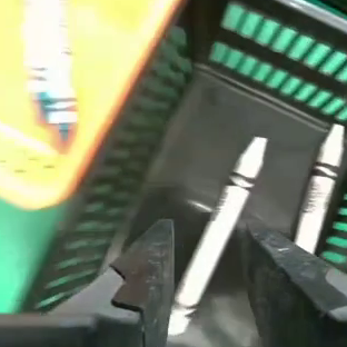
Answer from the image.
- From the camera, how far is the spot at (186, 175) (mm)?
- About 167 mm from the camera.
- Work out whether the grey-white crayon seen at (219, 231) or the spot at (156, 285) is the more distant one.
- That's the grey-white crayon seen at (219, 231).
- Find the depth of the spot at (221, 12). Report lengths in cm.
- Depth: 13.5 cm.
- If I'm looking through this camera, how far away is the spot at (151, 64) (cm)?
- 12.3 cm, roughly.
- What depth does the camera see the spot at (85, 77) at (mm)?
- Somewhere near 170 mm.
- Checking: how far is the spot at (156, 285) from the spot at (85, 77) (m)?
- Estimated: 0.127 m.
